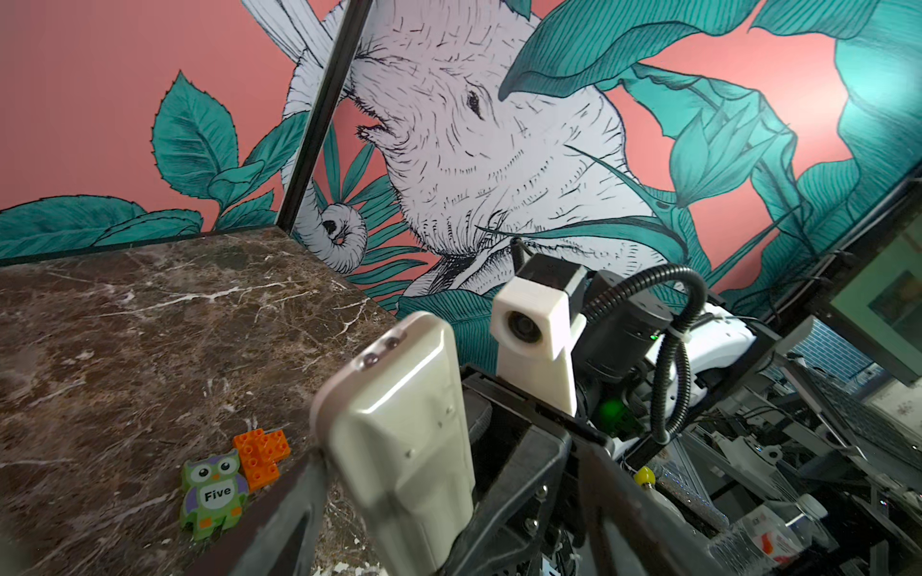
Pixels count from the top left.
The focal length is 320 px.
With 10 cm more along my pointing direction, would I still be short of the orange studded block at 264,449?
yep
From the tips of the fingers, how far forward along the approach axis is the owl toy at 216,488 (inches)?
about 6 in
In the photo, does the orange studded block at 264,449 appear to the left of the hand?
yep
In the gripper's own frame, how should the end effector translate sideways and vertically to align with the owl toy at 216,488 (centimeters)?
left: 24 cm and down: 24 cm
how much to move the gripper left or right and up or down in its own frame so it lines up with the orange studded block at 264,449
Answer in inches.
left: 9 in and down: 10 in
